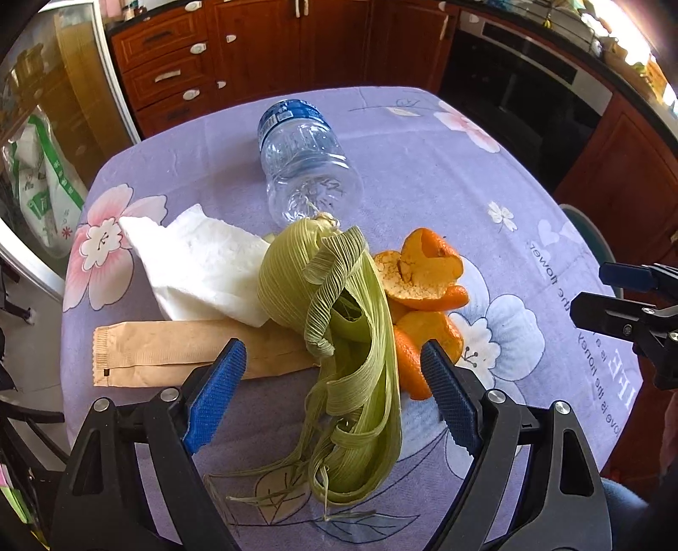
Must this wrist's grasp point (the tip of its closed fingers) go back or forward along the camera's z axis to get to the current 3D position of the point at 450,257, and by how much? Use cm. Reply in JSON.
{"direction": "forward", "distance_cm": 2.0}

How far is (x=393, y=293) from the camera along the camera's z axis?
15.9 centimetres

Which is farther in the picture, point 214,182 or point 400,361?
point 214,182

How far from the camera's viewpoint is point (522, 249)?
201 mm

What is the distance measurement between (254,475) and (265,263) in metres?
0.123

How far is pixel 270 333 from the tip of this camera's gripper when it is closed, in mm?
38

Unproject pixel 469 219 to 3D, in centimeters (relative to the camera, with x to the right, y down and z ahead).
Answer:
(12.8, -5.2, 21.3)

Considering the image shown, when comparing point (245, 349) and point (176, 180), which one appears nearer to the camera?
point (245, 349)

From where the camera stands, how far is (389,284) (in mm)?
165

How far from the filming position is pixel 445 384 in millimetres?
85

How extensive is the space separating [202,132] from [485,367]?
39.2cm

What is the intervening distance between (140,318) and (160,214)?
10.4cm

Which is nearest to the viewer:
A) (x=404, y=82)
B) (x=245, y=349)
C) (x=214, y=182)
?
(x=245, y=349)

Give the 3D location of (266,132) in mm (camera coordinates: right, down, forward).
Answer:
(-52, -114, 180)

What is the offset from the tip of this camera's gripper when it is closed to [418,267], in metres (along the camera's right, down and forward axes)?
(0.059, -0.040, 0.037)

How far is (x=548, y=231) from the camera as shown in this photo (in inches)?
8.62

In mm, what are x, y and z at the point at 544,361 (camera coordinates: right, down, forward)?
(172, 69, 149)

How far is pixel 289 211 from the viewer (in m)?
0.171

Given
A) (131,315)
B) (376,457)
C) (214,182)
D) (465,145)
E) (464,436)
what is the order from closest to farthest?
(464,436) → (376,457) → (131,315) → (214,182) → (465,145)

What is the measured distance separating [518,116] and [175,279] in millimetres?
927

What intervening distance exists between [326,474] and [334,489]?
0.012 meters

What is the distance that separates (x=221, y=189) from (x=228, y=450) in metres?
0.212

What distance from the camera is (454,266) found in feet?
0.498

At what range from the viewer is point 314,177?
15.6 cm

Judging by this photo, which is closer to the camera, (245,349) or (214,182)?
(245,349)

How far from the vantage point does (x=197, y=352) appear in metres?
0.119

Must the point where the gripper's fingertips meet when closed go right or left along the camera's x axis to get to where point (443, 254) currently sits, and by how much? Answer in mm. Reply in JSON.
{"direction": "right", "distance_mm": 70}
